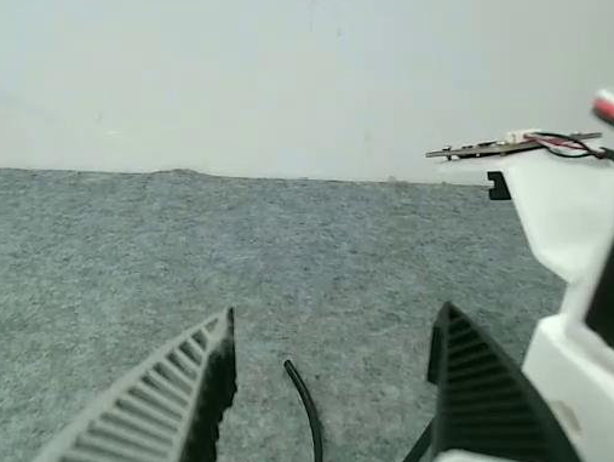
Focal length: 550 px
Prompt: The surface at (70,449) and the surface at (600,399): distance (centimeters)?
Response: Just about 10.4cm.

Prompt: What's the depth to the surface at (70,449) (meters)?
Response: Roughly 0.081m.

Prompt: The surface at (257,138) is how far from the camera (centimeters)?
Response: Estimated at 45.9cm.

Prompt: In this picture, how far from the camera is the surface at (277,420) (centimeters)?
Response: Its depth is about 27.1cm.

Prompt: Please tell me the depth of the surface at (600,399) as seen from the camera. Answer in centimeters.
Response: Somewhere near 11.8cm.

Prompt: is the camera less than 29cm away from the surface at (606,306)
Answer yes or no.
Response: yes

